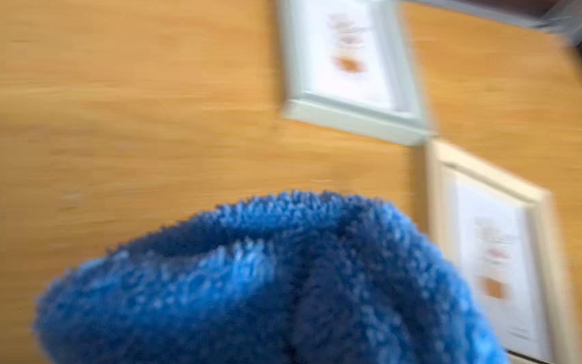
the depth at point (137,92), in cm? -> 33.8
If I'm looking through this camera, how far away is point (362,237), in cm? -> 8.3
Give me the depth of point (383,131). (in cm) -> 41.6
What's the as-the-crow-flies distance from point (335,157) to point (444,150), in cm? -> 11.1
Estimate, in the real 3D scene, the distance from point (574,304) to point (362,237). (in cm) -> 43.8
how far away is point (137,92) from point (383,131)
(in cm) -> 21.2
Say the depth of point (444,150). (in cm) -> 42.3
